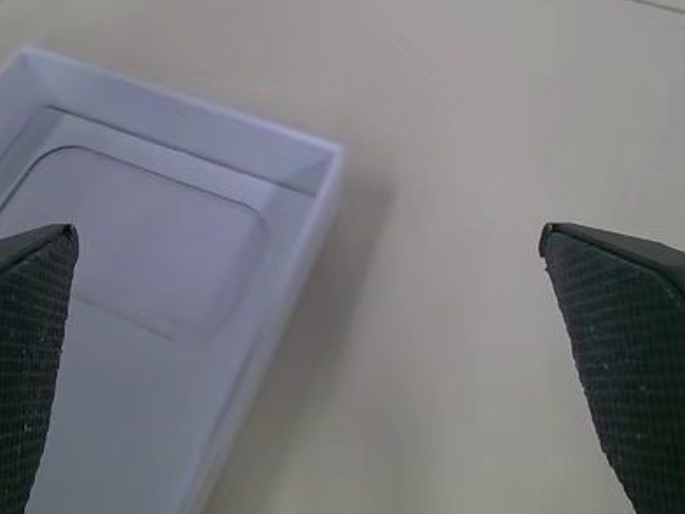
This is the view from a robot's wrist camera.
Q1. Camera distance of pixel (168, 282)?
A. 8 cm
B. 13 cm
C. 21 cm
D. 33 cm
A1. C

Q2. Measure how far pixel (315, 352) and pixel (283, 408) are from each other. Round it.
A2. 2 cm

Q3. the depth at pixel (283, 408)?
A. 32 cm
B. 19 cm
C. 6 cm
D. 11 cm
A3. B

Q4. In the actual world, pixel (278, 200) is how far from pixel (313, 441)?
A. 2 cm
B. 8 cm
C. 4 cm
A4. B

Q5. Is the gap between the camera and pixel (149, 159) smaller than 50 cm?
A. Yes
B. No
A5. A

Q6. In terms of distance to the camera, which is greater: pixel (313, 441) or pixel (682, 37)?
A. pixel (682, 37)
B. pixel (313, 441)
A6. A

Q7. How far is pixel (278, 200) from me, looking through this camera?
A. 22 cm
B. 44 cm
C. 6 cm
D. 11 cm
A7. A

